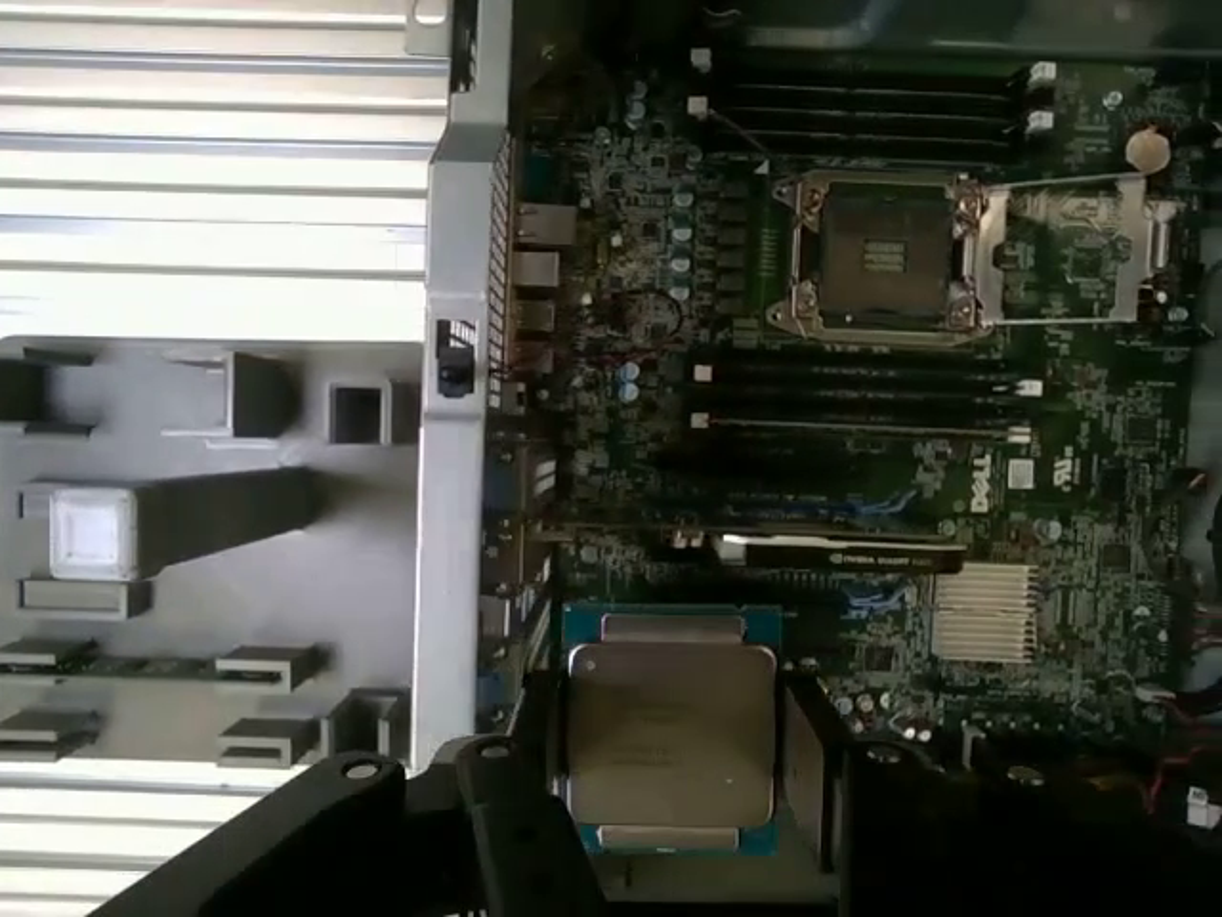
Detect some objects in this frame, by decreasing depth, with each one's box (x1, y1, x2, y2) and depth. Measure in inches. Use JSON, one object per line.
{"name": "silver heatsink", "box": [932, 564, 1039, 665], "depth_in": 13.4}
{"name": "metal CPU socket", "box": [817, 185, 953, 327], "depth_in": 13.3}
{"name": "green computer motherboard", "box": [523, 59, 1209, 743], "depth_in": 13.2}

